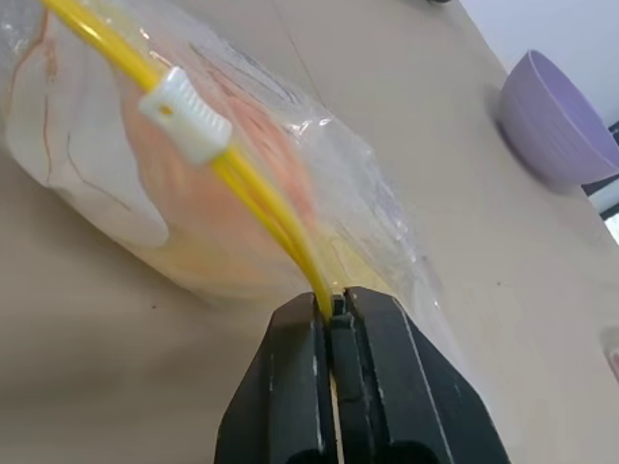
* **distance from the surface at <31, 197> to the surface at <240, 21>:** 150 millimetres
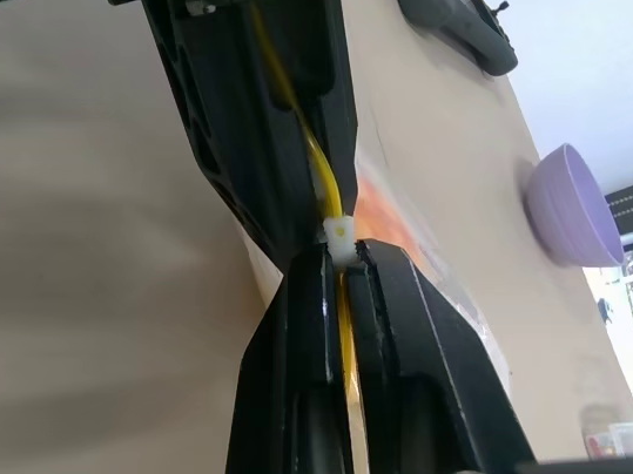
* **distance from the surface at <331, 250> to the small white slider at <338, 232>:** 8 millimetres
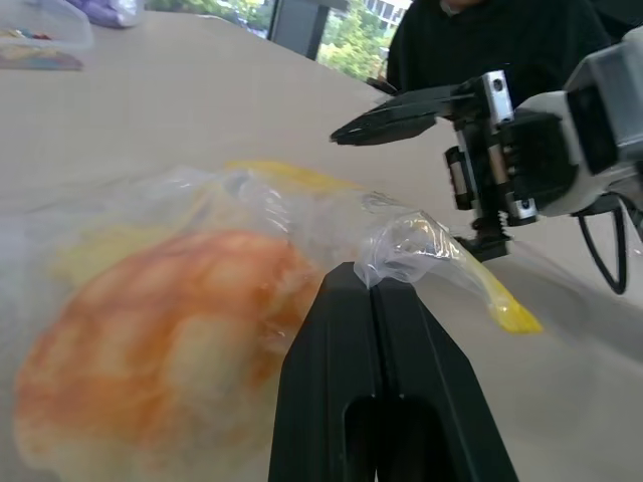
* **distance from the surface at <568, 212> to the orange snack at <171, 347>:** 185 millimetres
